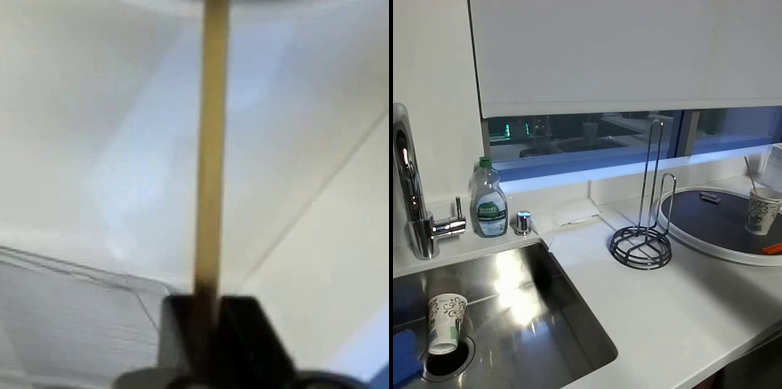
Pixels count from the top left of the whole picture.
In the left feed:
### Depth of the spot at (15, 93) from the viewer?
It's about 482 mm away.

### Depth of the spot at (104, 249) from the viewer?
It's about 641 mm away.

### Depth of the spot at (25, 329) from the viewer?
It's about 533 mm away.

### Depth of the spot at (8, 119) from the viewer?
It's about 493 mm away.

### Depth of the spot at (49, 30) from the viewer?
It's about 461 mm away.

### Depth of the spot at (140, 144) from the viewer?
It's about 572 mm away.

